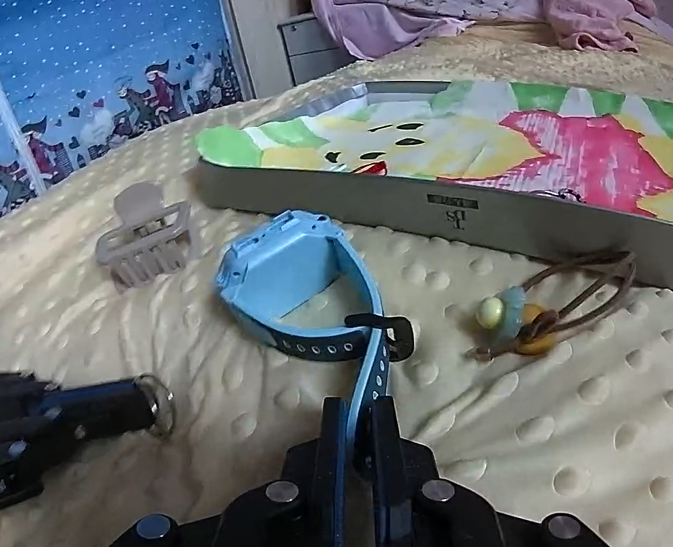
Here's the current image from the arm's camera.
depth offset the point at (x=135, y=214) relative to the blue watch at (x=280, y=274): 6.4 centimeters.
depth offset the point at (x=232, y=143) relative to the point at (x=311, y=401): 15.5 centimeters.
depth offset the point at (x=177, y=244) relative to the point at (x=108, y=534): 11.0 centimeters.
Distance (the point at (x=365, y=545), the blue watch at (x=280, y=274)): 10.7 centimeters.
the point at (x=503, y=504) distance to camera: 9.2 centimeters.
distance from camera to the point at (x=365, y=545): 9.3 centimeters.
spatial distance the point at (x=311, y=401) to the point at (x=503, y=504): 7.3 centimeters.
